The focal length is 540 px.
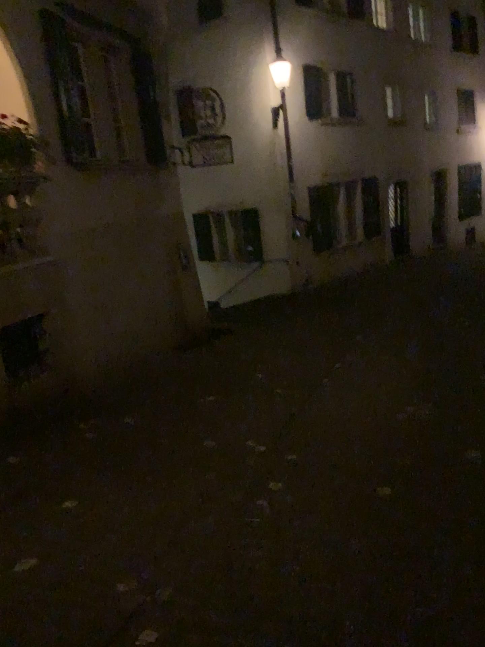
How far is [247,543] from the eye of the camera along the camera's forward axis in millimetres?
2881

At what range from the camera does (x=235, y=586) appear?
251cm

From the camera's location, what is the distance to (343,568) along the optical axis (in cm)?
256

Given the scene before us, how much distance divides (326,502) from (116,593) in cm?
132

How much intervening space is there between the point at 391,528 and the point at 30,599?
1837 mm

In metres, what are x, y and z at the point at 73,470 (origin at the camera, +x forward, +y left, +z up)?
(3.96, 1.23, -1.13)

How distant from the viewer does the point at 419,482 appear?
3391 millimetres

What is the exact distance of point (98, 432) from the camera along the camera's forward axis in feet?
15.5

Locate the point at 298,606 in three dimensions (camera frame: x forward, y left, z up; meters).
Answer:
(2.33, -0.24, -1.25)

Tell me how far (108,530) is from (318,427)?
2.08 meters

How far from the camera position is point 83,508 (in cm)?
339

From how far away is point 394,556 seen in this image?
2.62 meters

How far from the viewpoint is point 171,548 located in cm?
289

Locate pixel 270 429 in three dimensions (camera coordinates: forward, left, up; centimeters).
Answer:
(462, -25, -97)

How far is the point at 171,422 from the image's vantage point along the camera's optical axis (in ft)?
16.2
